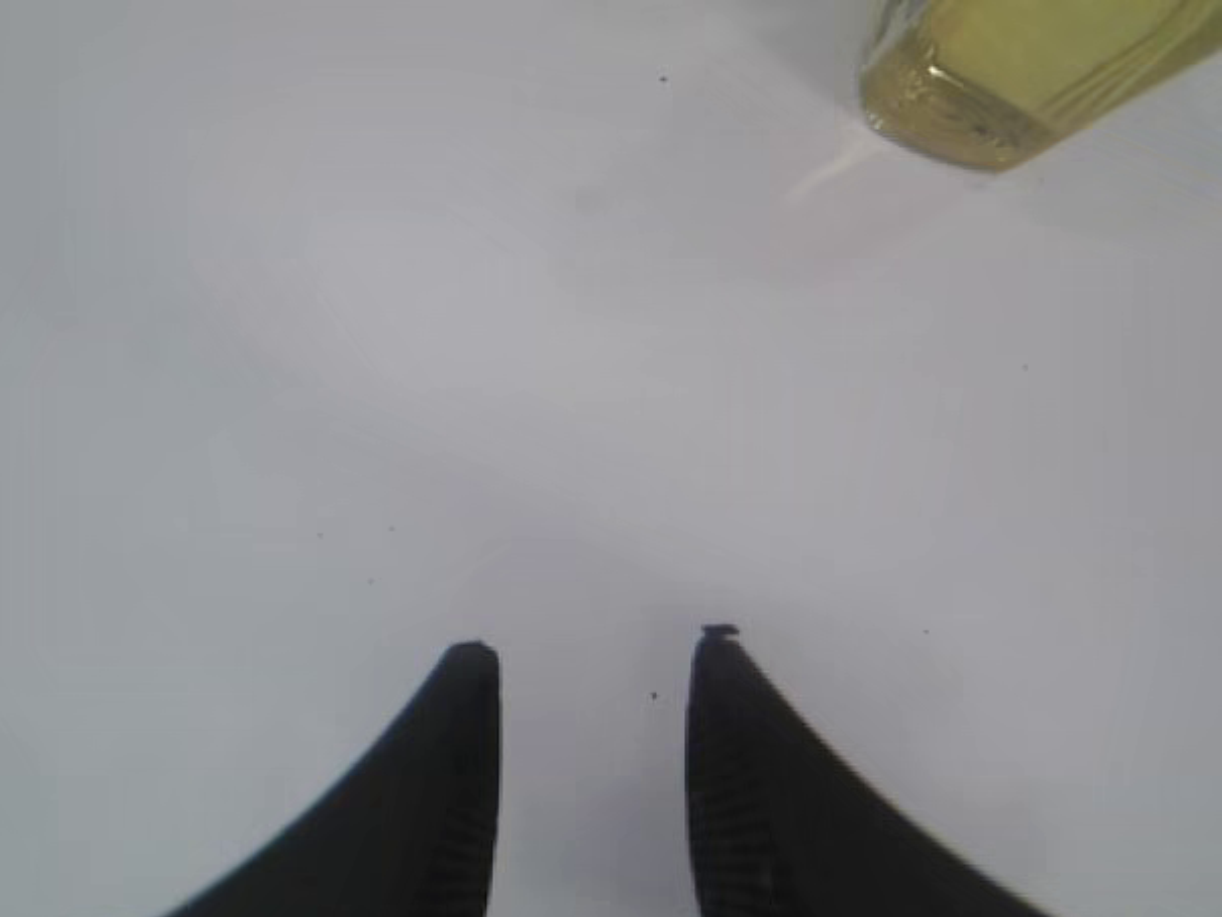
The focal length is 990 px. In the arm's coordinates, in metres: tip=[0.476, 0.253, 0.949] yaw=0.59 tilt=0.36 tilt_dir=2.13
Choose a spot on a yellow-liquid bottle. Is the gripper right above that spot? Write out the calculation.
Yellow-liquid bottle: pixel (976, 81)
Going straight down, the gripper lands at: (579, 547)
Error right in the picture ≈ 0.104 m
Error up in the picture ≈ 0.130 m
Picture right, in the arm's axes = (cos(yaw), sin(yaw)) = (cos(0.59), sin(0.59)) = (0.831, 0.556)
Picture up, in the arm's axes = (-sin(yaw), cos(yaw)) = (-0.556, 0.831)
Move = error right · picture right + error up · picture up = 0.104 · (0.831, 0.556) + 0.130 · (-0.556, 0.831) = (0.014, 0.166) m
New position = tip + move = (0.476, 0.253) + (0.014, 0.166) = (0.490, 0.419) m
Distance to move = √(0.014² + 0.166²) = 0.167 m
Lined up (within 0.02 m)? 0.167 ≥ 0.02, so no
